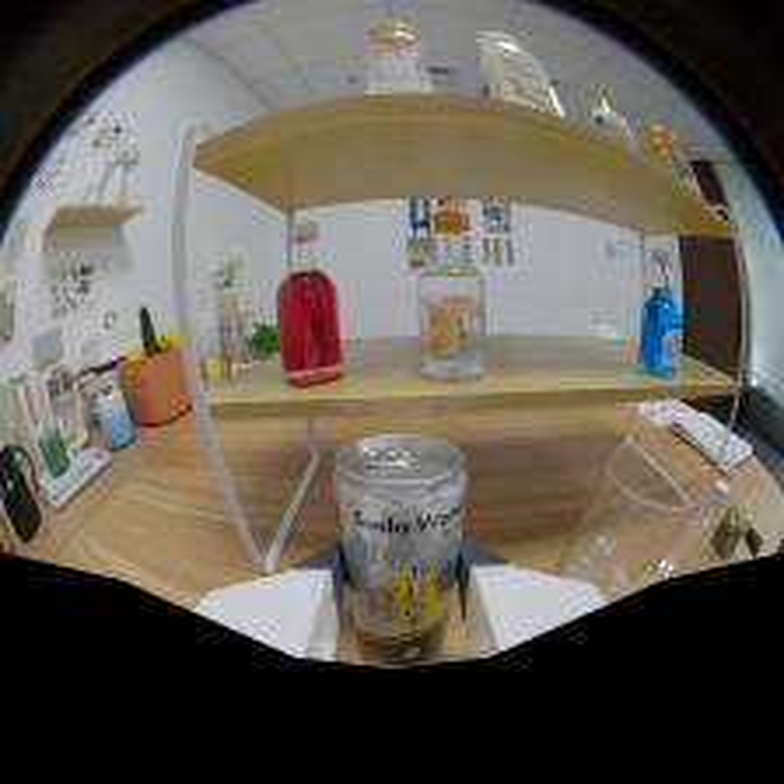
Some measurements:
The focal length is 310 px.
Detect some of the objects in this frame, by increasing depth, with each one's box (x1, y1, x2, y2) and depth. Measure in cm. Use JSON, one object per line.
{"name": "clear glass bottle", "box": [420, 217, 486, 382], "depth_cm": 15.4}
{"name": "red glass bottle", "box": [276, 220, 343, 385], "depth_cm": 16.2}
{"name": "brown storage basket", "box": [119, 350, 192, 424], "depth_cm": 48.7}
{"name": "glass jar", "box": [220, 315, 248, 360], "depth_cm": 56.9}
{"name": "green potted plant", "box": [248, 322, 280, 360], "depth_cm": 125.9}

